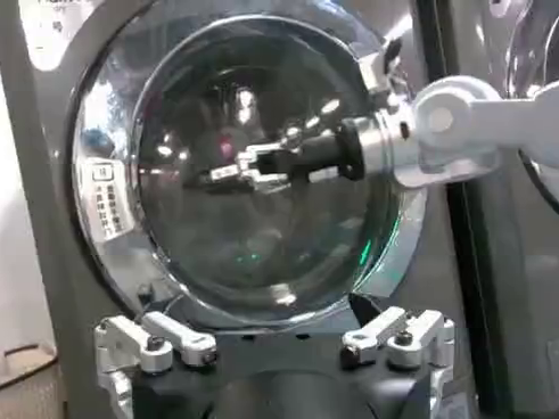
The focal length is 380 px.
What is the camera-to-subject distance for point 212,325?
0.521m

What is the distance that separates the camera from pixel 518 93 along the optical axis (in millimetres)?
763

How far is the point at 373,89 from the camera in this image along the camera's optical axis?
1.315 ft

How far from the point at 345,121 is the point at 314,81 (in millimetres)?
237

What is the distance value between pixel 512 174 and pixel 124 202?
0.705 metres

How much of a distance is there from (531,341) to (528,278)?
122 mm

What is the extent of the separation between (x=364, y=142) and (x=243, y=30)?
288 millimetres

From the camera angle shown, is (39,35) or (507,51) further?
(507,51)

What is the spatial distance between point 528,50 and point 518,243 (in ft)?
1.223

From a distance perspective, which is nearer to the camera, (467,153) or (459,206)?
(467,153)

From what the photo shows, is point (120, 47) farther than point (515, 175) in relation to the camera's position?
No

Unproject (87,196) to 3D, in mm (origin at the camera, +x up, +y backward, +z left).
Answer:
(17, -467, 250)

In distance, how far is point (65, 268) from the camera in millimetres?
477

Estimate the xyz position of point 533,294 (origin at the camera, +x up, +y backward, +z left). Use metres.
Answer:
(-0.166, -0.769, -0.494)

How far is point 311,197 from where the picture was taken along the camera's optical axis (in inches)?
25.18

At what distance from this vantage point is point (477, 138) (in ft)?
1.220

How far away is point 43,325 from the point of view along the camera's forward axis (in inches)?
46.61

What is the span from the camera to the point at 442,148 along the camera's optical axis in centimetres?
38.6

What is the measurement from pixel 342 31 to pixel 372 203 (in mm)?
279

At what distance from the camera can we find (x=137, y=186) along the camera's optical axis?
49.8cm

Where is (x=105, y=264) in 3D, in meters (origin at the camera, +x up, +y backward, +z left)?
(-0.073, -0.478, 0.230)
